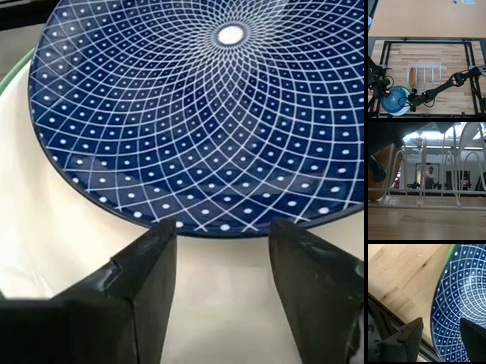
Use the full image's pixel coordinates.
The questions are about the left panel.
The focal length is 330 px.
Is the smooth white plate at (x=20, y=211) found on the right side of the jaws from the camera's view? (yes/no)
No
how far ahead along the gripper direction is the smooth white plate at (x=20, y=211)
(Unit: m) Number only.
0.036
